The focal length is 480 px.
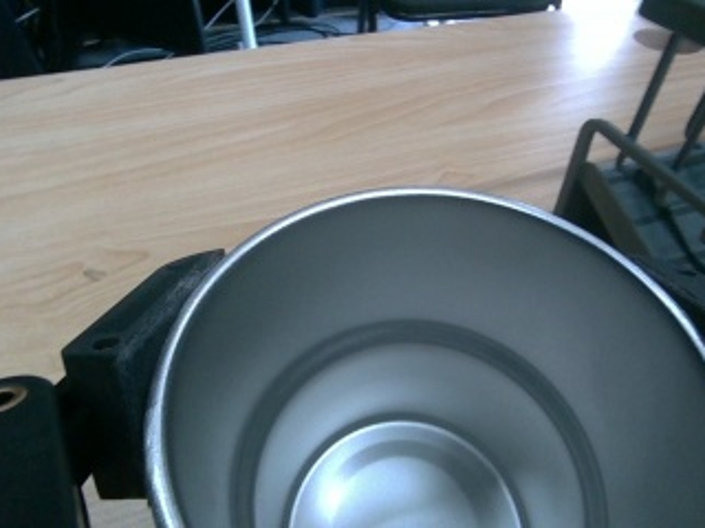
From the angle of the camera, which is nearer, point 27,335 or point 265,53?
point 27,335

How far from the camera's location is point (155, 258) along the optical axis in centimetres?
20.4

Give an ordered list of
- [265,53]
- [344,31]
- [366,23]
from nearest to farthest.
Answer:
[265,53] < [366,23] < [344,31]

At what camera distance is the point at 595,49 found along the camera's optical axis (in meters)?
0.348

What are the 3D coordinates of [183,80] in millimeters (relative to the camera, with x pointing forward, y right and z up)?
(318, -110, 120)

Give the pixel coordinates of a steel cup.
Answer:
(450,372)

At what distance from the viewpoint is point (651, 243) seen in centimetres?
15.8

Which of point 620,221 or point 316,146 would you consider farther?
point 316,146

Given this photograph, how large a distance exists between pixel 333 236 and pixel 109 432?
4.4 centimetres

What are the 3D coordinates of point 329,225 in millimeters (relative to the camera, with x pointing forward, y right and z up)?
(78, -4, 6)

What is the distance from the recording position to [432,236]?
0.081 metres

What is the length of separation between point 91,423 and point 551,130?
270 mm

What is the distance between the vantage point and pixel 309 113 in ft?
0.936

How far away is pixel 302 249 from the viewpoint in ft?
0.255

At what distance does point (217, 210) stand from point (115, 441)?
165 millimetres

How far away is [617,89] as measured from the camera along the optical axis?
0.303 metres

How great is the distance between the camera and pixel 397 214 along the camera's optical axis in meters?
0.079

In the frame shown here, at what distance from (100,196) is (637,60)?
36.0cm
